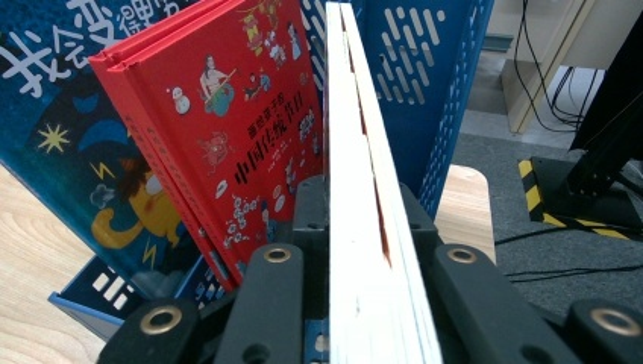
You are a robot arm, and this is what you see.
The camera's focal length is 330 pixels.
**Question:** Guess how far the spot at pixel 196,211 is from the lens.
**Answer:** around 19.5 cm

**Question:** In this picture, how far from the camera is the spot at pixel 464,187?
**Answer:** around 42.6 cm

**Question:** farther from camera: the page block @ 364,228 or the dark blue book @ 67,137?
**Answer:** the dark blue book

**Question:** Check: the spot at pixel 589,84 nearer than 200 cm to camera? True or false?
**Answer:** true

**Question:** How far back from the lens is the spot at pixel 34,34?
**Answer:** around 17.8 cm

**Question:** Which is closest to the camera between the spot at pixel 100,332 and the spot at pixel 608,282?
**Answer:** the spot at pixel 100,332

